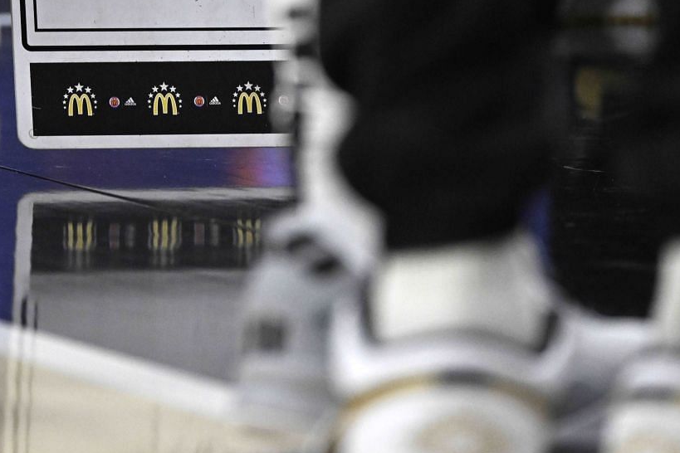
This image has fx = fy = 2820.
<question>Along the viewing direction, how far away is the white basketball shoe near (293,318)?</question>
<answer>Approx. 133 cm.</answer>
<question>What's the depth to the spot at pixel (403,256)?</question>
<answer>Approx. 116 cm.</answer>
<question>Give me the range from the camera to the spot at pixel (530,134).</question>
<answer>Approx. 115 cm.</answer>
